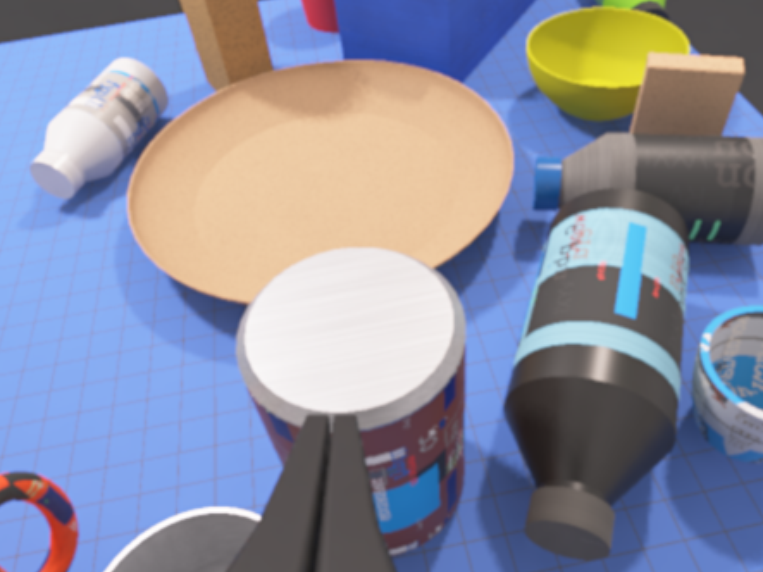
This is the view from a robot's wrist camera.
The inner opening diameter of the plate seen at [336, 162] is 23.2 cm.
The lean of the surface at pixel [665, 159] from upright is 71°.
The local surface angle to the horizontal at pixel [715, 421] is 79°.
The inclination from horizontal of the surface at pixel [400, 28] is 90°.
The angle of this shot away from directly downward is 42°.
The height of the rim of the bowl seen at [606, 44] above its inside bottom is 4.1 cm.
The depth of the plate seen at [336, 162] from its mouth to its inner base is 2.3 cm.
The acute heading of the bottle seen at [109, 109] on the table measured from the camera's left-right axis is 73°.
